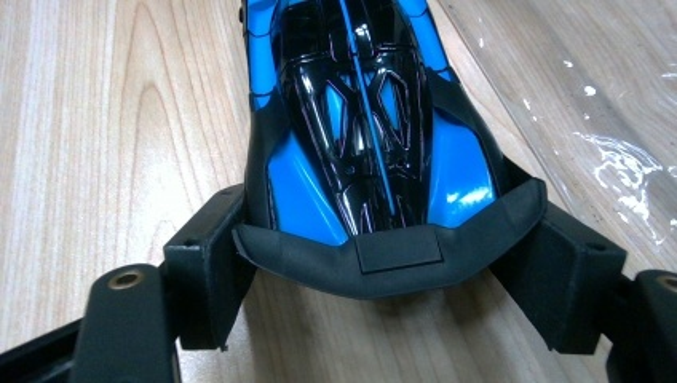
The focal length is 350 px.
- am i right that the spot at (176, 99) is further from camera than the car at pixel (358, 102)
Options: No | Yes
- Yes
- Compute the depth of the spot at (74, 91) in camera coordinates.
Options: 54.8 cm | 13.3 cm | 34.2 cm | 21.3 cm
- 13.3 cm
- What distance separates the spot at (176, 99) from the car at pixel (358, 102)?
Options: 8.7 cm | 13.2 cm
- 8.7 cm
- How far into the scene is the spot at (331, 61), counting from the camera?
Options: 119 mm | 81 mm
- 81 mm
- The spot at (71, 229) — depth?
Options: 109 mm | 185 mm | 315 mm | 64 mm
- 109 mm
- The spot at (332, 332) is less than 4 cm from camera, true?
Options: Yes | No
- No
